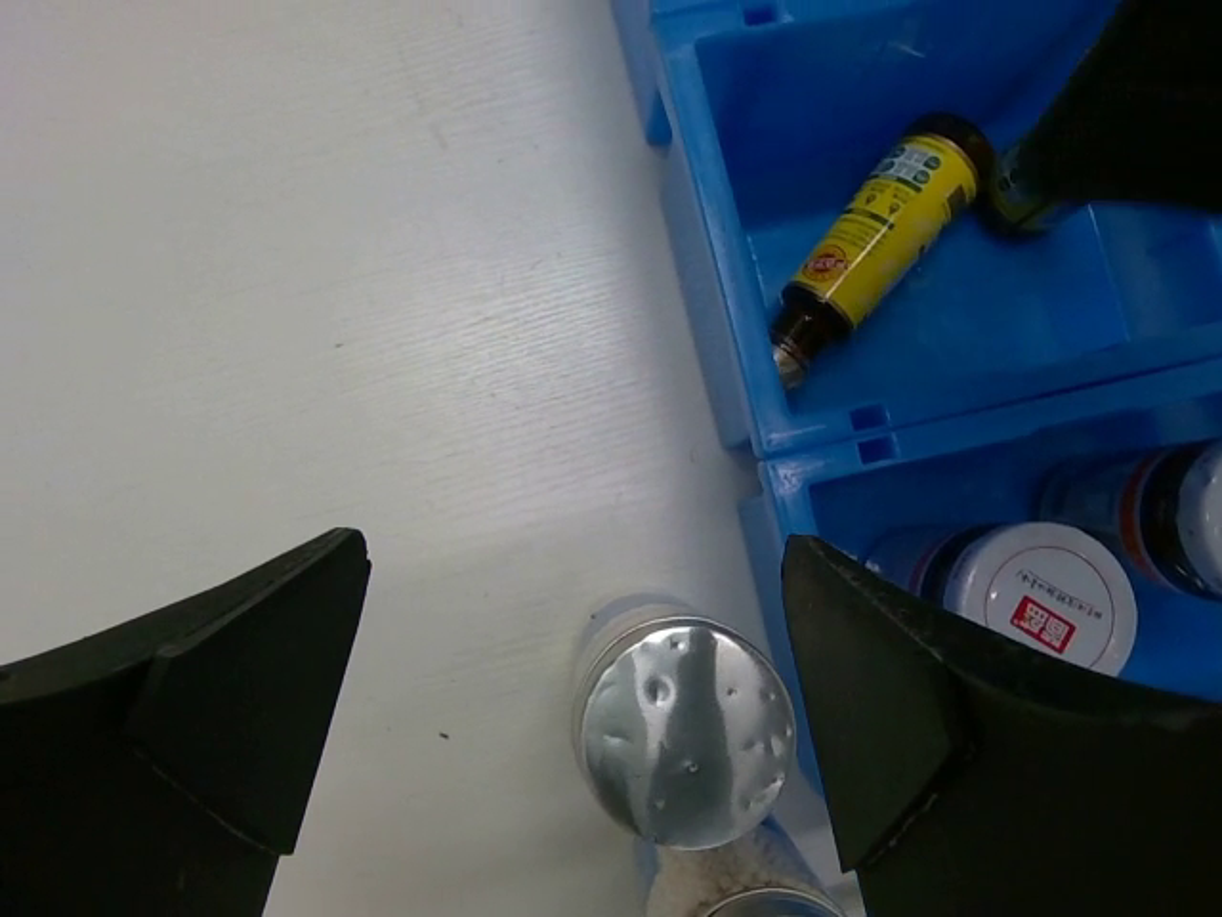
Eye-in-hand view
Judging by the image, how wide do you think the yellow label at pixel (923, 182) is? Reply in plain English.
The yellow label at pixel (923, 182) is approximately 3.6 cm in width.

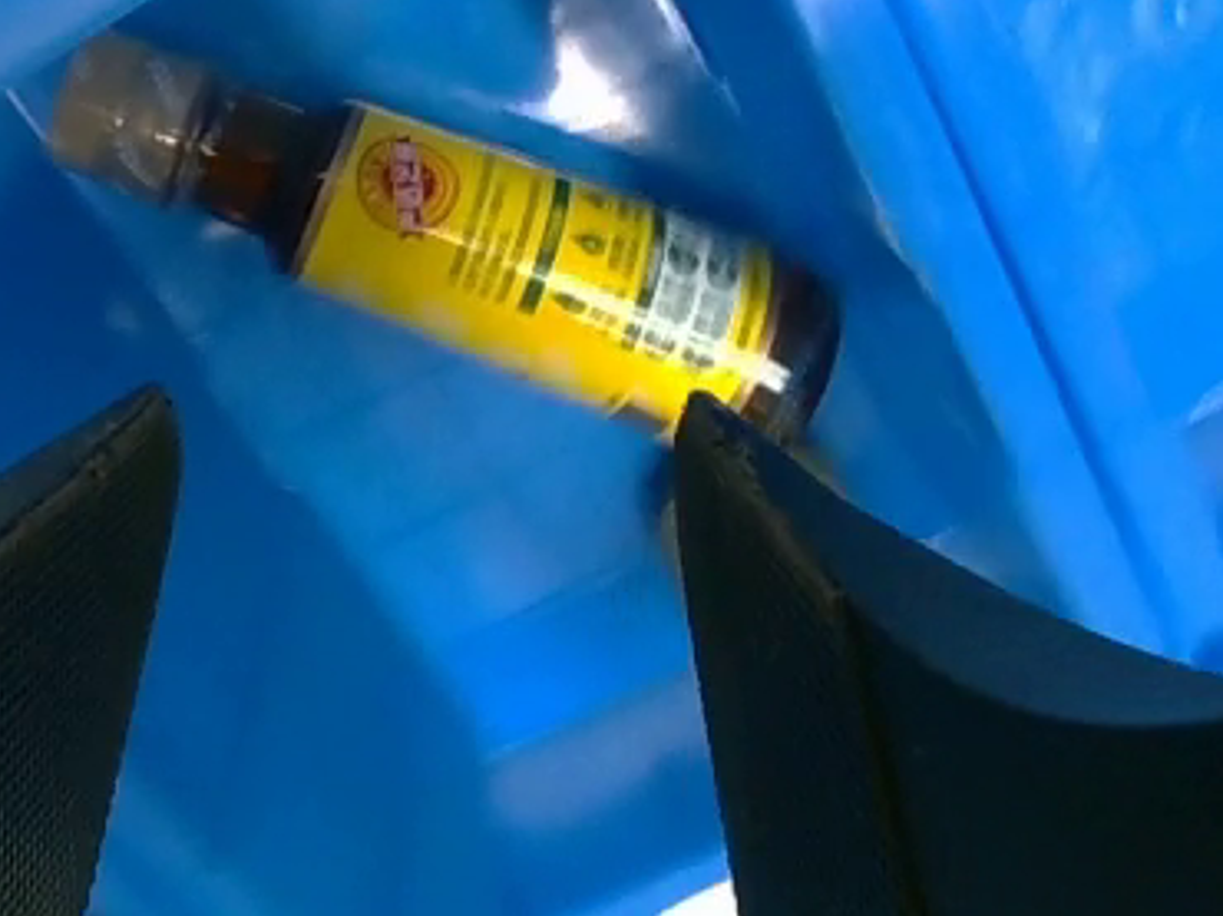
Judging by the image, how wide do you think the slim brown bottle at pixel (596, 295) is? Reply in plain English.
The slim brown bottle at pixel (596, 295) is approximately 3.5 cm in width.

